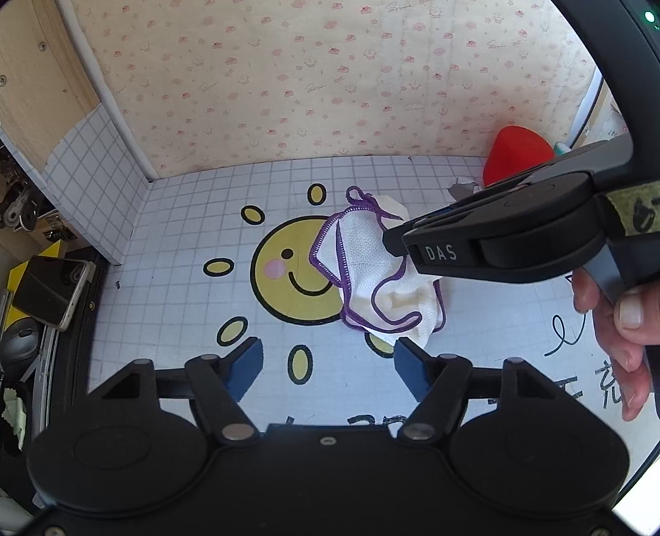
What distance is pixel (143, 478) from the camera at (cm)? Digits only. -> 4.0
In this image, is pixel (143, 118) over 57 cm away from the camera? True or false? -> false
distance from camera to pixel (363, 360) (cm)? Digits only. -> 24.4
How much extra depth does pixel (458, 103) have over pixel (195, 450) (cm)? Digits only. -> 23.7
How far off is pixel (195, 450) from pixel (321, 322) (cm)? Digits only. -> 21.3
